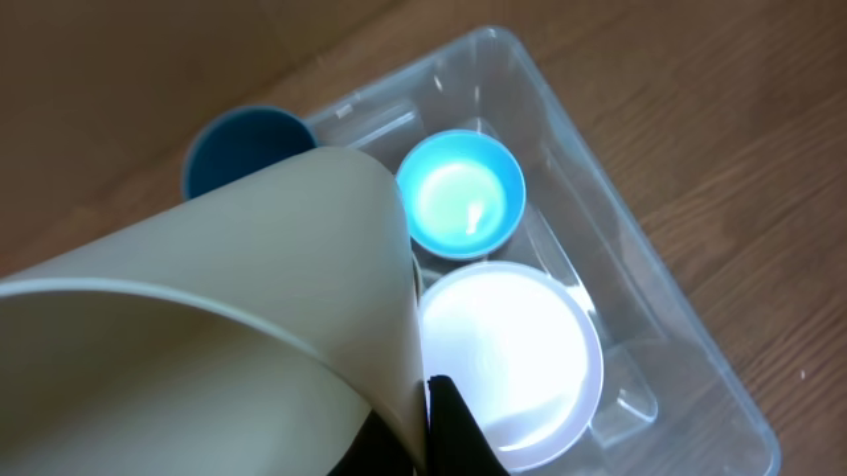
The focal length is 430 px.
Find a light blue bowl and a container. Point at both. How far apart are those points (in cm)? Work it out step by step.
Light blue bowl: at (459, 176), depth ≈ 43.0 cm
Container: at (678, 423), depth ≈ 40.7 cm
Offset across the image ≈ 31.7 cm
Depth offset = 43.0 − 40.7 = 2.3 cm
Total distance = √(offset across the image² + depth offset²) = √(31.7² + 2.3²) = 31.8 cm
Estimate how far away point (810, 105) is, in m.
0.45
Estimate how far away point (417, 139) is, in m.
0.42
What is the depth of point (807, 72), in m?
0.46
